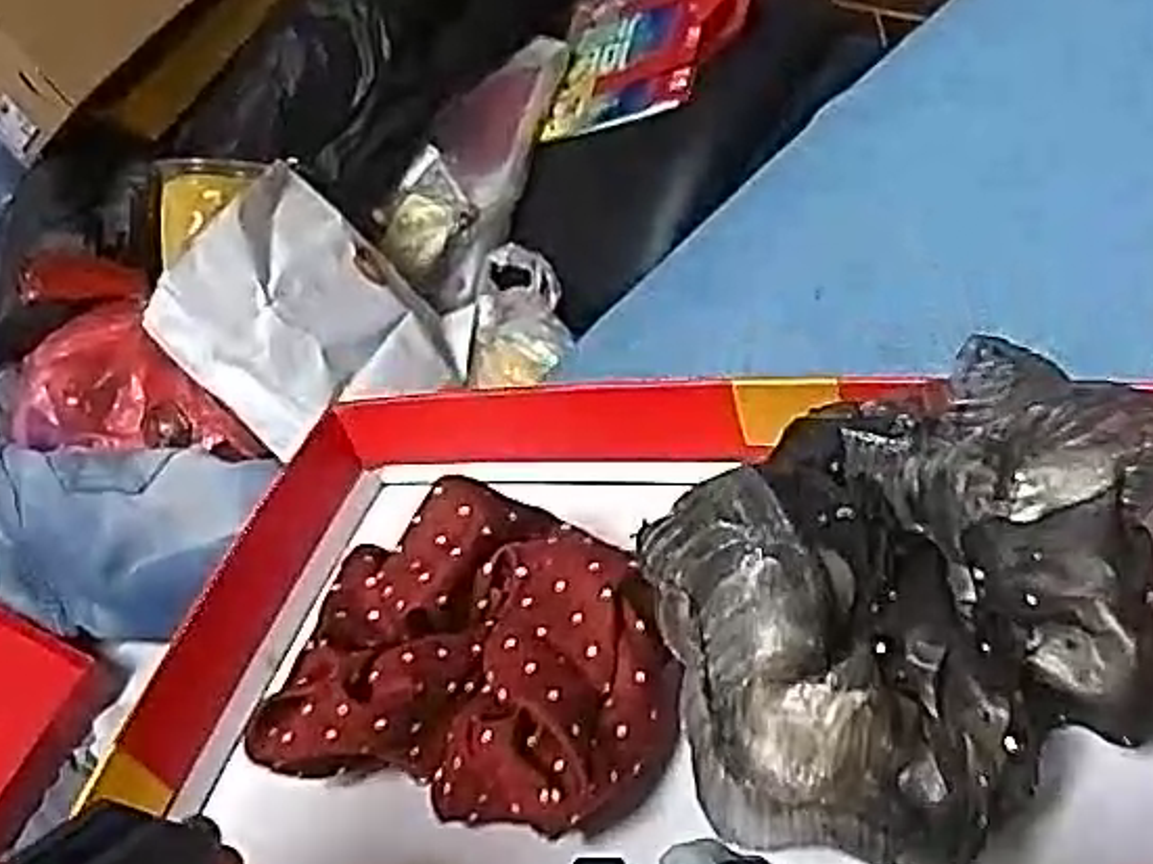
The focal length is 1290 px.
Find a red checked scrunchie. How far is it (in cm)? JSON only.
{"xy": [490, 655], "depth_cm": 24.4}
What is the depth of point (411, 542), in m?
0.269
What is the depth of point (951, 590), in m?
0.209
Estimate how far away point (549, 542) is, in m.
0.267
